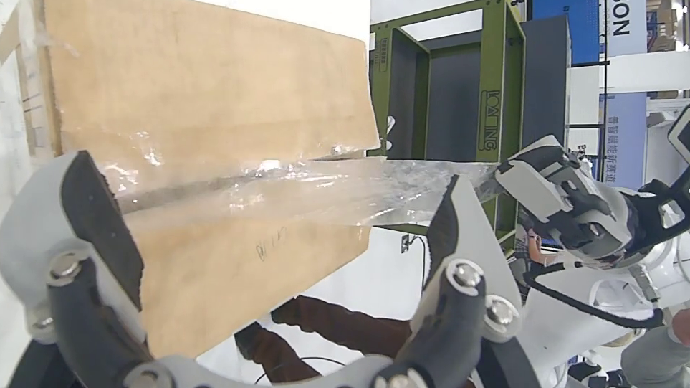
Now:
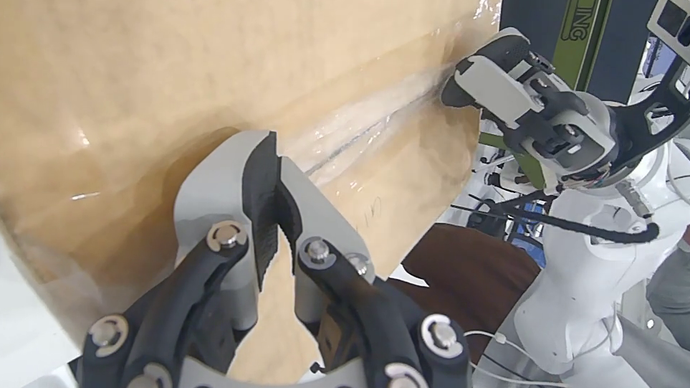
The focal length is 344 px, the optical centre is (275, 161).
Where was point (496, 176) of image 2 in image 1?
hidden
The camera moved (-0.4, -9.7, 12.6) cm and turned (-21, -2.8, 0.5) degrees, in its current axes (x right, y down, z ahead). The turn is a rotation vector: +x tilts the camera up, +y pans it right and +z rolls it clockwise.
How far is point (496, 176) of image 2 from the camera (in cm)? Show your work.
Same point in image 1: hidden, so can't triangulate
Estimated depth ~ 315.9 cm
